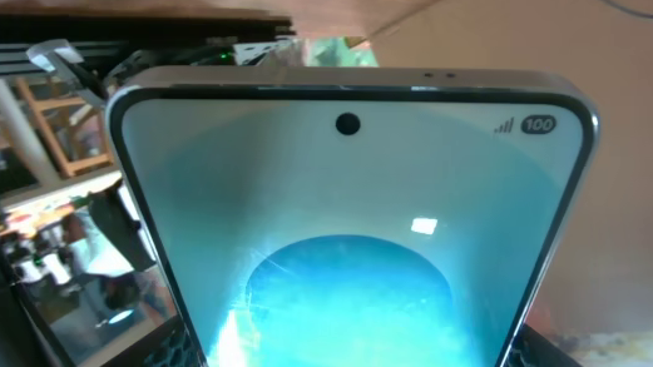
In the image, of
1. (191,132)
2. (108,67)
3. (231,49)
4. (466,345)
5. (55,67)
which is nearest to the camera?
(191,132)

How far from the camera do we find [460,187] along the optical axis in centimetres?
6.3

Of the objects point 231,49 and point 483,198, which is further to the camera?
point 231,49

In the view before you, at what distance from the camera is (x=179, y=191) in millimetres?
69

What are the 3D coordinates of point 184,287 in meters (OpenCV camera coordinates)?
(-0.028, 0.020, 0.081)

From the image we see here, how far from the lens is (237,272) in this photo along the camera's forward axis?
77mm

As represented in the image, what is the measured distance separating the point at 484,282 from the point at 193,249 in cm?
5.4

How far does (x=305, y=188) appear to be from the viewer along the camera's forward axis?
66 mm

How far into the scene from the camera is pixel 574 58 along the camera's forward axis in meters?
0.699

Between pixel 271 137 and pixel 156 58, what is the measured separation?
1.149 feet

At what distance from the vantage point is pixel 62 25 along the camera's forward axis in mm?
293

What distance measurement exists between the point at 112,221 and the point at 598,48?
2.699 feet

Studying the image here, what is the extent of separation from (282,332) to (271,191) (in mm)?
35

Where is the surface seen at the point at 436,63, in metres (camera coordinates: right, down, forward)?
(0.228, -0.247, 0.828)

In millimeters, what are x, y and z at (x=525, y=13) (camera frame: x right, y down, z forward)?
(360, -308, 716)

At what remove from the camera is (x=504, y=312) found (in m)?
0.077

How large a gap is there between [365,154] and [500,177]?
21 mm

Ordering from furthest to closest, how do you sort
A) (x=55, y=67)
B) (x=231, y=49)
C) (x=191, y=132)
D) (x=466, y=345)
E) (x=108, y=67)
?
(x=231, y=49), (x=108, y=67), (x=55, y=67), (x=466, y=345), (x=191, y=132)

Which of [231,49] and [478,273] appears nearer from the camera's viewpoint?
[478,273]

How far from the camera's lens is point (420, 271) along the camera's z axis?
0.240ft

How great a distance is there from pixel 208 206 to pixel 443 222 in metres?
0.039

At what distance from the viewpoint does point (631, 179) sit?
0.714 meters

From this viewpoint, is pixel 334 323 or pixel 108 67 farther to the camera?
pixel 108 67
